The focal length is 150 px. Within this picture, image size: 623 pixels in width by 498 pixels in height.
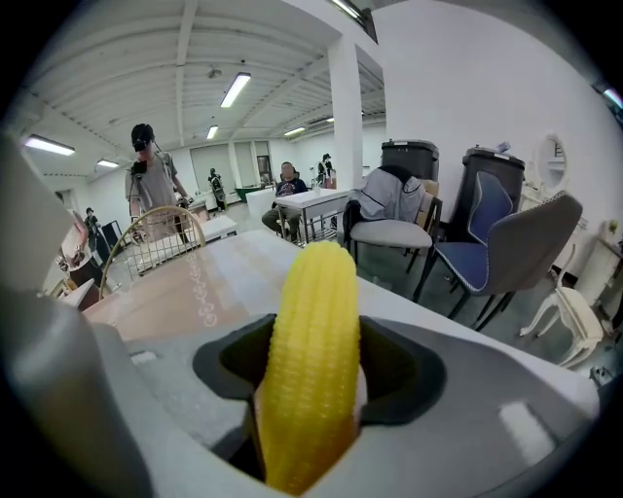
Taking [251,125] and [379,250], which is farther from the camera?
[251,125]

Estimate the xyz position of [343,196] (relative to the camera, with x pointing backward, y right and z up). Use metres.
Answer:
(-1.566, 0.299, 0.524)

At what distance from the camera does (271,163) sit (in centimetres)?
500.8

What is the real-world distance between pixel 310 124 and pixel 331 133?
82.6 cm

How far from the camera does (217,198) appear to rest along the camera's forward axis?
14.340 feet

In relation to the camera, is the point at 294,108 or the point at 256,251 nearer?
the point at 256,251

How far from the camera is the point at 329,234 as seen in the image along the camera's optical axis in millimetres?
1941

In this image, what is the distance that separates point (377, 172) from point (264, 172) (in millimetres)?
5289

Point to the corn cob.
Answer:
(310, 361)

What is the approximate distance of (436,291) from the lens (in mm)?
852

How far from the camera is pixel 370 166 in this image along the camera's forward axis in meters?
4.557

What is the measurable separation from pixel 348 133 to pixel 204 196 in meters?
5.282

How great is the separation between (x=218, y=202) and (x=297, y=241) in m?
4.196

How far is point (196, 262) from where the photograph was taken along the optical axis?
0.218m

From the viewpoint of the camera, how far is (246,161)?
4846mm

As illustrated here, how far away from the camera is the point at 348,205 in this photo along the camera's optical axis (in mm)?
749

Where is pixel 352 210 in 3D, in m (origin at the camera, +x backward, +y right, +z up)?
(-0.777, 0.201, 0.184)
